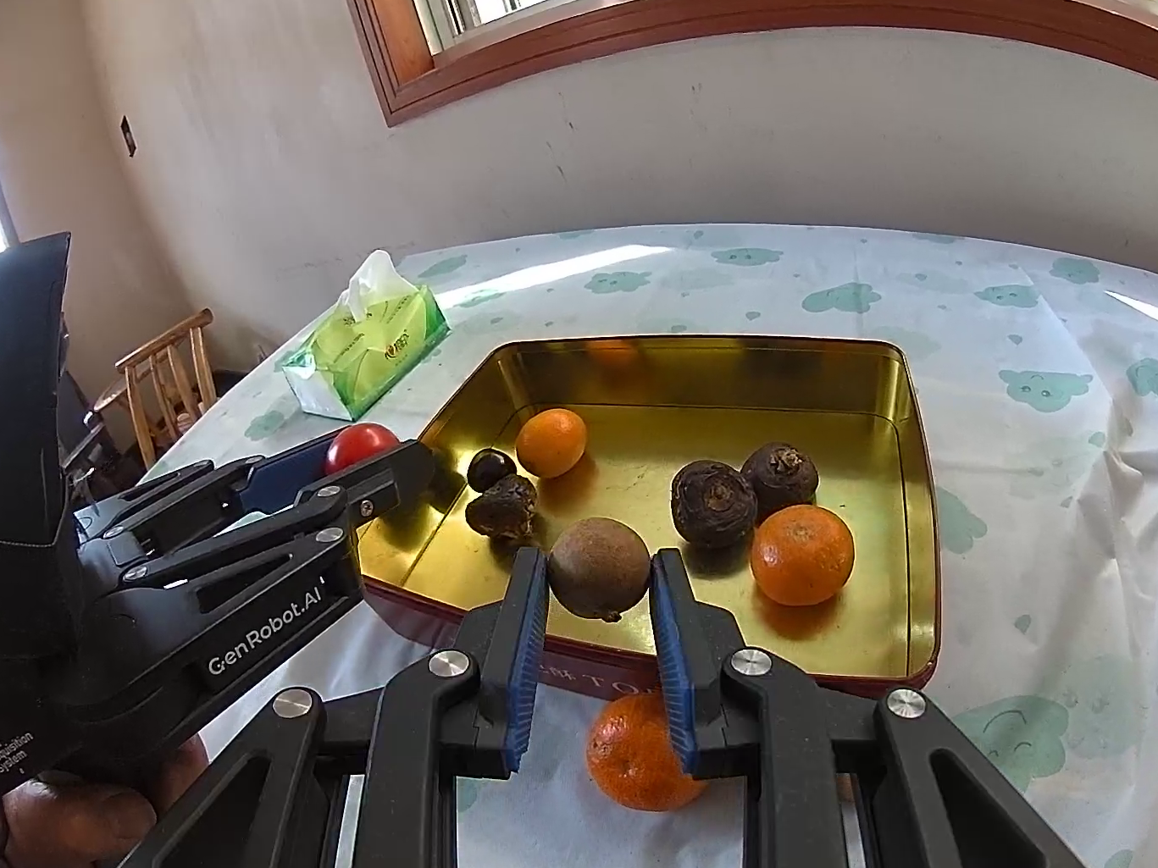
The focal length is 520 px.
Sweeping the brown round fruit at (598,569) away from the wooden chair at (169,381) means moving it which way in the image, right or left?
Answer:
Right.
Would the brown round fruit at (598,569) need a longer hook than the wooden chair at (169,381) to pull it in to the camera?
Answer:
No.
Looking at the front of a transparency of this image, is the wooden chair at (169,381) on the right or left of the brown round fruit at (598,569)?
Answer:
Left.
